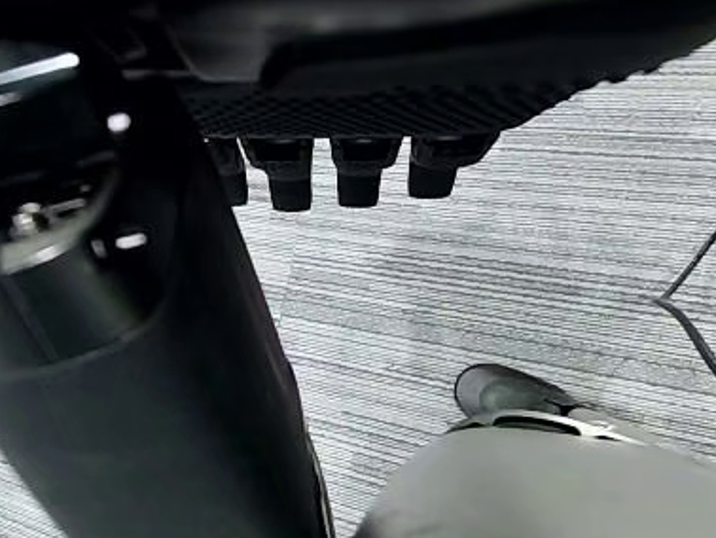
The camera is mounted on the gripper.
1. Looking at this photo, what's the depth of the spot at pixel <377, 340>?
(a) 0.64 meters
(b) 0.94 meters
a
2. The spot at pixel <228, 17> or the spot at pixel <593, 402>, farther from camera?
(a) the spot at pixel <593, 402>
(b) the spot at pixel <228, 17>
a
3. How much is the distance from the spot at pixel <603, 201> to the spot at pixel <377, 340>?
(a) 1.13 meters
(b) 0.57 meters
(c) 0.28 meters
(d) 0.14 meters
c
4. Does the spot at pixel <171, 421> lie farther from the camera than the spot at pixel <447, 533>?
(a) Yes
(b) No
b
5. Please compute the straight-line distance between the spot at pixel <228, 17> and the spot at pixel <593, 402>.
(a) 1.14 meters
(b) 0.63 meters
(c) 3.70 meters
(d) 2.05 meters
b
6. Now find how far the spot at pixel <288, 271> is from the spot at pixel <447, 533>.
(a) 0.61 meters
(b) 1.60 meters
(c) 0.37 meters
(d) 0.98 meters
a
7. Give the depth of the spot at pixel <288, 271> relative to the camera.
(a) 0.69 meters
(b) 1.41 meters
a
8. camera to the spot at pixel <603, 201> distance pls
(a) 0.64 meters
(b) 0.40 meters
a
